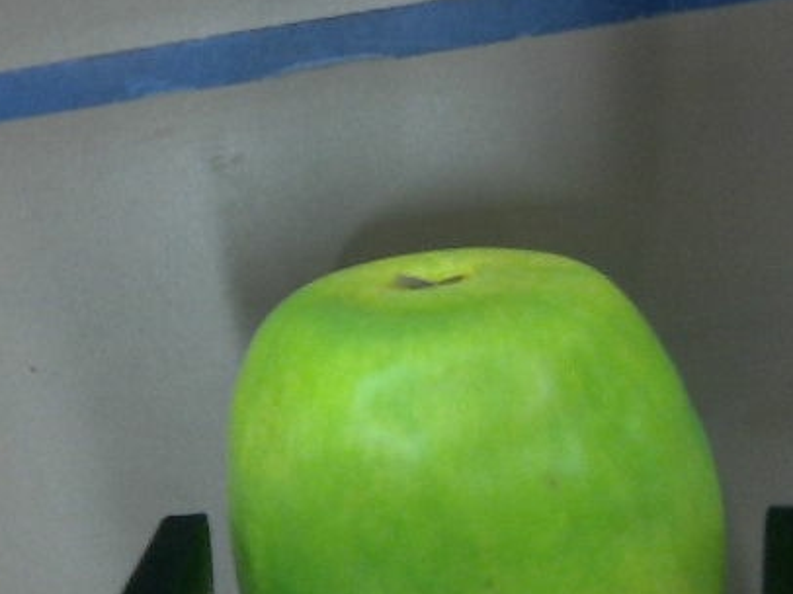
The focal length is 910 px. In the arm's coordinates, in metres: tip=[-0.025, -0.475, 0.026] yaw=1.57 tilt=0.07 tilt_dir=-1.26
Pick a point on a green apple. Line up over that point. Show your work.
Green apple: pixel (473, 485)
Going straight down, the gripper lands at: (481, 531)
Offset right in the image: about -0.001 m
Offset up in the image: about 0.020 m
Image right, in the arm's axes = (cos(yaw), sin(yaw)) = (cos(1.57), sin(1.57)) = (0.001, 1.000)
Image up, in the arm's axes = (-sin(yaw), cos(yaw)) = (-1.000, 0.001)
Move = offset right * image right + offset up * image up = -0.001 * (0.001, 1.000) + 0.020 * (-1.000, 0.001) = (-0.020, -0.001) m
Goal = tip + move = (-0.025, -0.475) + (-0.020, -0.001) = (-0.045, -0.476) m
Distance to move = sqrt((-0.020)^2 + (-0.001)^2) = 0.02002 m
Lined up already (within 0.02 m)? 0.02002 >= 0.02, so no
